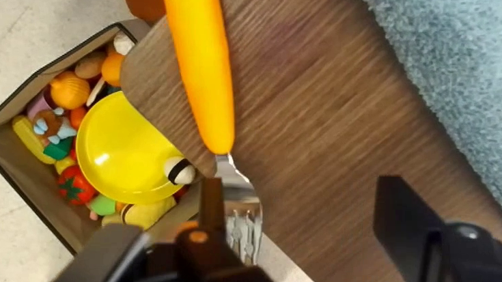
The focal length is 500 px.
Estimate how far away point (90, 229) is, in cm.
78.8
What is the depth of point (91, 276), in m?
0.106
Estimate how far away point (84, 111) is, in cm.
78.2
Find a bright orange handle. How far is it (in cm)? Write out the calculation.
Location: (194, 15)
Endpoints: (171, 34), (223, 23)
Span in pixels = √((223 − 171)² + (34 − 23)²) = 53 px
True span ≈ 2.1 cm
Distance = focal length × true span ÷ span in pixels = 500 × 2.1 ÷ 53 = 19.8 cm
